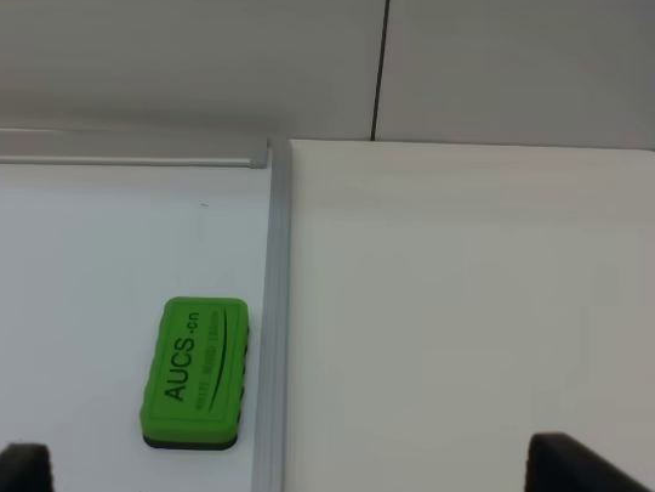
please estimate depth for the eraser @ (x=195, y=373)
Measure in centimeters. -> 44.8 cm
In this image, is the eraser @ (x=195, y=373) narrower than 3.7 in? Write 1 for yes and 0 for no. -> 1
